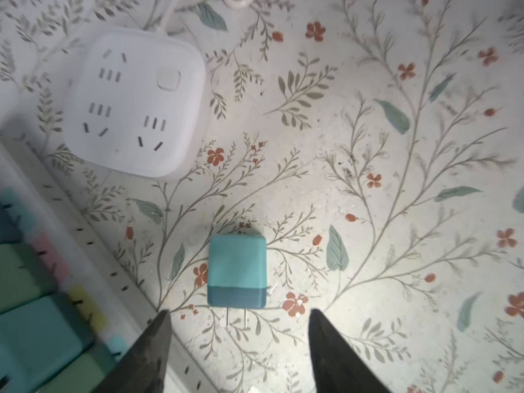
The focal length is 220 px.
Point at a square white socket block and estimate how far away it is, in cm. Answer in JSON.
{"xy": [134, 102], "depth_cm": 15.9}
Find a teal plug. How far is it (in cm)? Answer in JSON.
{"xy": [237, 272], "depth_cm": 15.1}
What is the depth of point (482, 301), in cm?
16.4
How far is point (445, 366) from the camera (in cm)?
16.3
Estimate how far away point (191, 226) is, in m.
0.18
